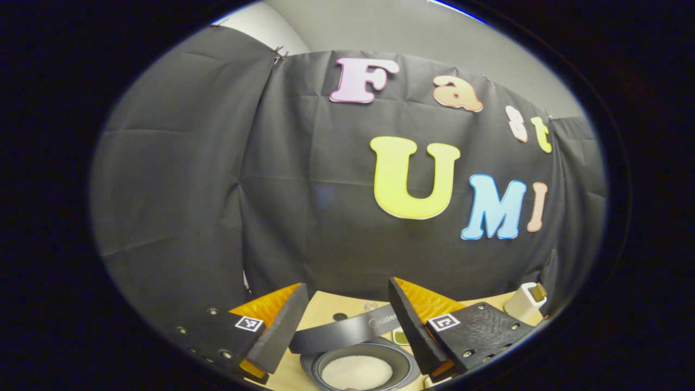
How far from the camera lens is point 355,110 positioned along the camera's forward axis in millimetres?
618

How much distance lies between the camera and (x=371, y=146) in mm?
623

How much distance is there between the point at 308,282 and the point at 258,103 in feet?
3.40

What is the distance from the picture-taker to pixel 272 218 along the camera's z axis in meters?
0.68

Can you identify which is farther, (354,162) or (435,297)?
(354,162)

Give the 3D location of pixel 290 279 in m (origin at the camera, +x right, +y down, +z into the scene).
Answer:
(-0.278, 0.431, 0.710)

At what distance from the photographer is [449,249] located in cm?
62.7

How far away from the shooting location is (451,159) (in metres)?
0.58

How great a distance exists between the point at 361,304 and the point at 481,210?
70.8cm

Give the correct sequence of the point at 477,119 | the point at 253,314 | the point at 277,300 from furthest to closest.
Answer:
the point at 477,119 > the point at 277,300 > the point at 253,314

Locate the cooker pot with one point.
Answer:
(405, 371)

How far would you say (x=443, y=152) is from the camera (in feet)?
1.92

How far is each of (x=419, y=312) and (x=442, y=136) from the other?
2.327ft

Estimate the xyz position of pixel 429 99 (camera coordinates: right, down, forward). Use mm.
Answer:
(347, -490, 565)

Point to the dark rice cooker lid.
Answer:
(348,333)

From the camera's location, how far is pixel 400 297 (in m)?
0.10

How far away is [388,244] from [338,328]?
22.05 inches

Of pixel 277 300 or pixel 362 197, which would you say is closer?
pixel 277 300

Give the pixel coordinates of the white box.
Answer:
(523, 301)

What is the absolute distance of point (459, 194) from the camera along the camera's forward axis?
23.51 inches
